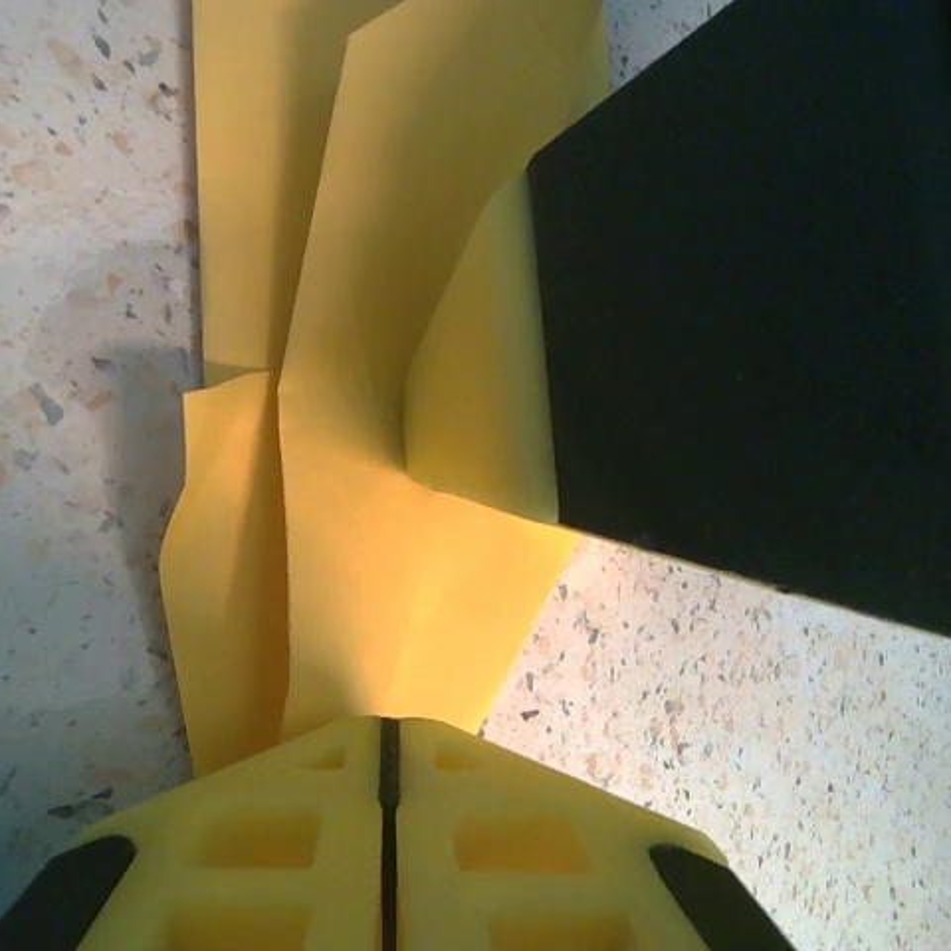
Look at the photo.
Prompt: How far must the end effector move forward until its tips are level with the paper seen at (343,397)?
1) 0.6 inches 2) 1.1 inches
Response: 2

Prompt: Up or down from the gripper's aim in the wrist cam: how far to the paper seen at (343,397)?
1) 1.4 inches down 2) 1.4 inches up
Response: 2

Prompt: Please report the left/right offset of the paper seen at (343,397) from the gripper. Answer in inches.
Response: 0.3 inches left

